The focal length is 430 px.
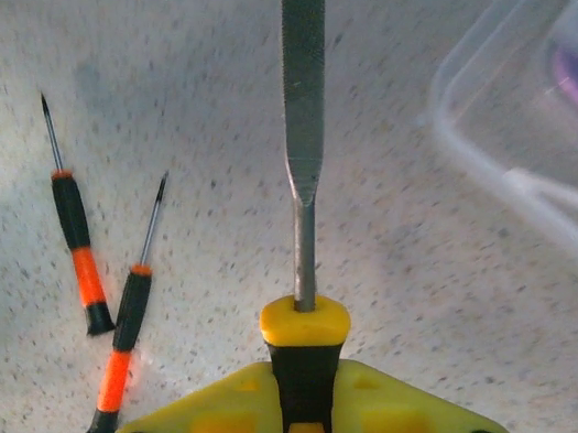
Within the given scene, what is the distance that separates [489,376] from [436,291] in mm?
49

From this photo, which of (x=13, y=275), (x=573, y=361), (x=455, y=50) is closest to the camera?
(x=573, y=361)

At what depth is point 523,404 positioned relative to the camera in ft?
0.682

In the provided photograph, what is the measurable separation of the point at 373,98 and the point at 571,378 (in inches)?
6.85

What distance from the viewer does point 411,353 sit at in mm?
218

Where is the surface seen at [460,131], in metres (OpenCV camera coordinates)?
(0.090, -0.044, 0.224)

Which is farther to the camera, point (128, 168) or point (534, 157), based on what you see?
point (128, 168)

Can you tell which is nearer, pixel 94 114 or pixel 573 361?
pixel 573 361

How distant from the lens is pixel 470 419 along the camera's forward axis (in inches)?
2.54

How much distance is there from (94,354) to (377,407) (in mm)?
217

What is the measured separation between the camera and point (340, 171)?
23.1cm

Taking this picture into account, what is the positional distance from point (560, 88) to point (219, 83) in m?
0.181

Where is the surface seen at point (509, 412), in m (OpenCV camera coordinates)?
(0.110, 0.098, 0.209)

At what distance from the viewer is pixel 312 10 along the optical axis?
7.2cm

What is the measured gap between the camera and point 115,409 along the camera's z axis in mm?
229

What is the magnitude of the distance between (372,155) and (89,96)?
0.168 m

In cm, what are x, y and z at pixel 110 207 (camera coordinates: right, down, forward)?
(-10.2, -0.5, 24.8)

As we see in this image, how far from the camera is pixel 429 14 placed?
0.232m

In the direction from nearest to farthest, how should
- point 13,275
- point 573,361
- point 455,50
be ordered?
point 573,361, point 455,50, point 13,275

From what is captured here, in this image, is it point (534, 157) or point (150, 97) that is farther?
point (150, 97)

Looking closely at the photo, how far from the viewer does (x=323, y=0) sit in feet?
0.238

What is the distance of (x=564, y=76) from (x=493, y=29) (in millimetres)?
44

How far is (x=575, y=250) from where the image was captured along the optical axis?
0.692 feet
